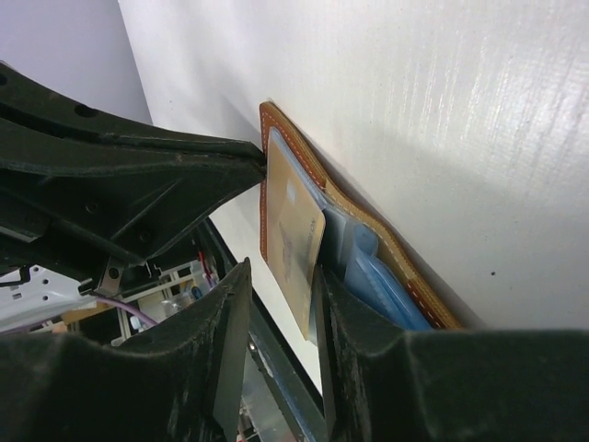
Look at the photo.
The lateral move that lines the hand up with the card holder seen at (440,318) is 1.7 in right.
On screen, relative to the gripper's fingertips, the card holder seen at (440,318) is lower.
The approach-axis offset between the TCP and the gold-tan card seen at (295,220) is 0.5 in.
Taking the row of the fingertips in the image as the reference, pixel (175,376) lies below it.
